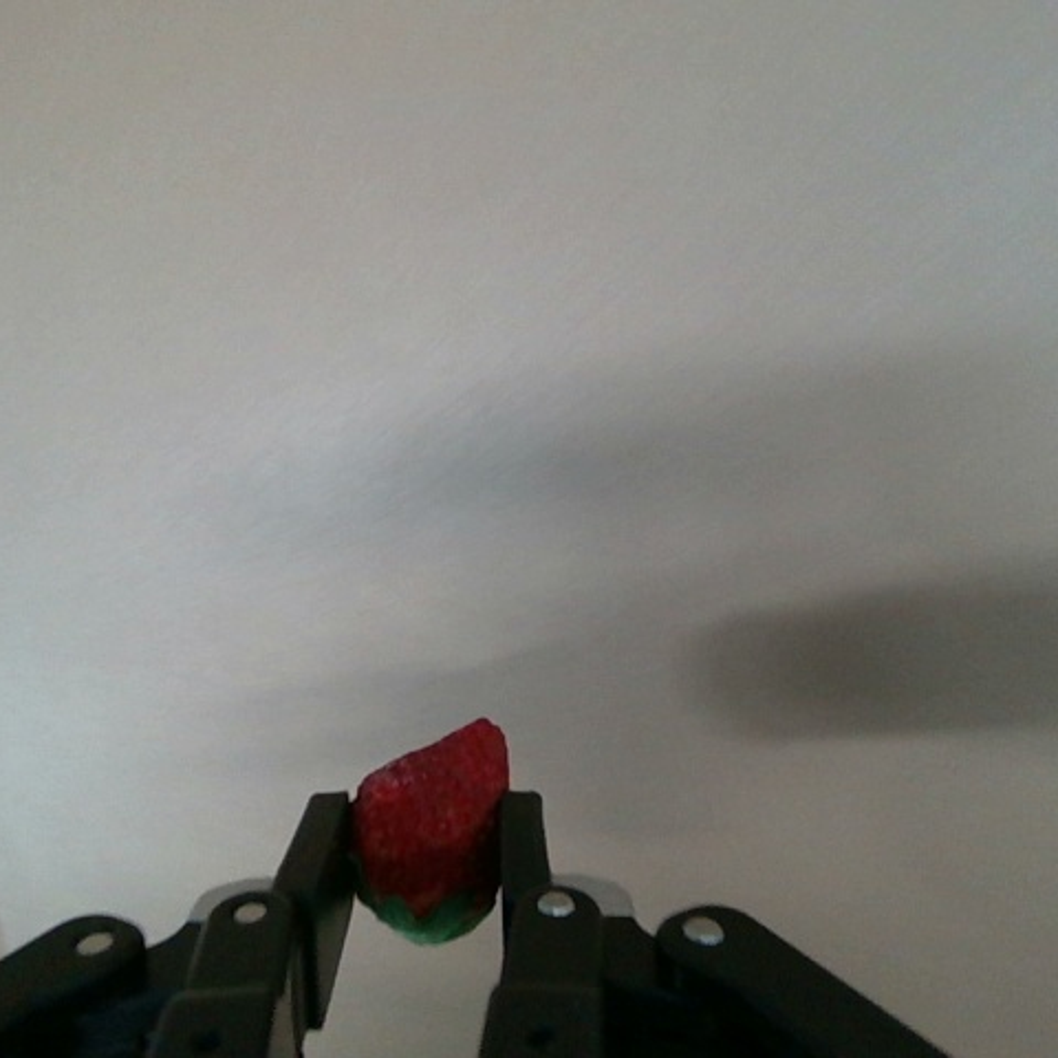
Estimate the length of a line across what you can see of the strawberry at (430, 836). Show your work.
Real size ≈ 3.5 cm
Endpoints: (430, 746), (430, 942)
Size in pixels = 942 − 746 = 196 px
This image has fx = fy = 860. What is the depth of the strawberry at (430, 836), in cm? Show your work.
Depth = focal length × real size ÷ size in pixels = 860 × 3.5 ÷ 196 = 15.4 cm
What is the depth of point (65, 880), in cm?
38.0
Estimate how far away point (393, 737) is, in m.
0.266
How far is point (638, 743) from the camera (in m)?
0.227
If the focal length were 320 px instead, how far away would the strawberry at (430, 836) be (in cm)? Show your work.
Depth = focal length × real size ÷ size in pixels = 320 × 3.5 ÷ 196 = 5.7 cm
